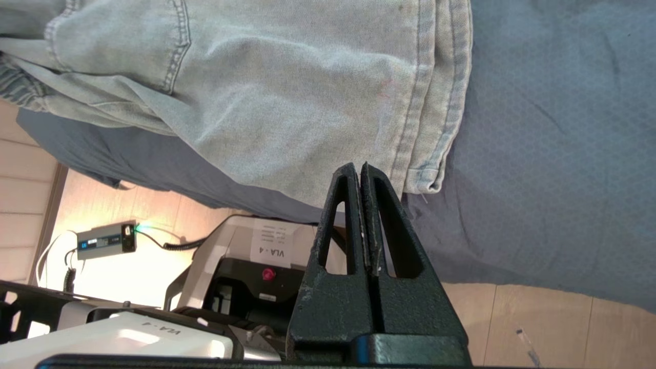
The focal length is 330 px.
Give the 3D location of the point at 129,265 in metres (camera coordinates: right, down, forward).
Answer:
(-0.763, 0.308, 1.233)

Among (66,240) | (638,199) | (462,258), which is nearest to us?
(638,199)

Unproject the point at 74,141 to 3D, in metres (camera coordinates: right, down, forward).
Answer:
(-0.418, -0.069, 0.530)

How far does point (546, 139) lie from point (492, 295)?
74.4 centimetres

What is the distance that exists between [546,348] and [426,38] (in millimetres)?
942

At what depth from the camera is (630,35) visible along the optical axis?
1.008 ft

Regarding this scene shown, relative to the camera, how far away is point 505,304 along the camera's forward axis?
909 millimetres

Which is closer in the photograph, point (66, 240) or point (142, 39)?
point (142, 39)

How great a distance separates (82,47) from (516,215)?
1.643 ft

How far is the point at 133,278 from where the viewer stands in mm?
1225

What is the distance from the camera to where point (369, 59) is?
12.96 inches

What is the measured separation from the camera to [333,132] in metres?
0.338

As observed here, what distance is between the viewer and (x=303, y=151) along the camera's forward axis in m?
0.348

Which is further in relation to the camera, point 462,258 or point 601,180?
point 462,258

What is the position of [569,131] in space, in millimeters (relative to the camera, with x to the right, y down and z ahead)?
(227, -50, 310)

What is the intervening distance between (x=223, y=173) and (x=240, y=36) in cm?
16.6

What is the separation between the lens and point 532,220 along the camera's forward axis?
321 millimetres

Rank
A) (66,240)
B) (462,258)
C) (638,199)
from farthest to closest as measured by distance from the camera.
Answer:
(66,240) > (462,258) > (638,199)

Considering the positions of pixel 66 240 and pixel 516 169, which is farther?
pixel 66 240

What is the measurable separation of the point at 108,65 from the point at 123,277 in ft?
3.689

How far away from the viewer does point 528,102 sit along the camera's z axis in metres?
0.319

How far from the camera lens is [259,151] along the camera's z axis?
1.202 ft

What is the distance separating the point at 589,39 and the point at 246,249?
29.06 inches
